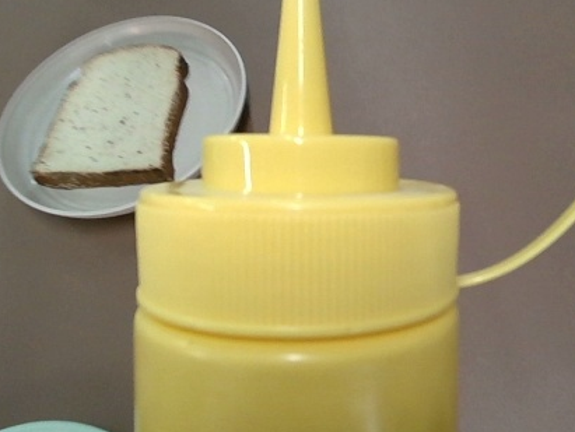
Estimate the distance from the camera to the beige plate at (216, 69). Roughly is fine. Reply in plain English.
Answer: In camera coordinates, the beige plate at (216, 69) has a depth of 44 centimetres.
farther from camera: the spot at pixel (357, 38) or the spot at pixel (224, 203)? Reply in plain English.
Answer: Seen from the camera, of the spot at pixel (357, 38) and the spot at pixel (224, 203) the further one is the spot at pixel (357, 38).
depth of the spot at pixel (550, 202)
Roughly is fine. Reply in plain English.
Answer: The picture puts the spot at pixel (550, 202) at a depth of 33 centimetres.
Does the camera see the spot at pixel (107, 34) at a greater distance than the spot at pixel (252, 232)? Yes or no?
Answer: Yes
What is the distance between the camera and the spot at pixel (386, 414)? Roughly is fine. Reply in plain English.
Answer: The spot at pixel (386, 414) lies at roughly 8 centimetres from the camera.
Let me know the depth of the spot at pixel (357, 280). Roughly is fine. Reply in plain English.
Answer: The spot at pixel (357, 280) lies at roughly 8 centimetres from the camera.
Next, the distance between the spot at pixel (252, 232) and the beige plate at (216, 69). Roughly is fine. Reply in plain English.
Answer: Measured point to point, the spot at pixel (252, 232) and the beige plate at (216, 69) are 39 centimetres apart.
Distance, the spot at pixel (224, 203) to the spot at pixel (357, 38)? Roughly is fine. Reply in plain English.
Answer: The real-world distance between the spot at pixel (224, 203) and the spot at pixel (357, 38) is approximately 40 centimetres.
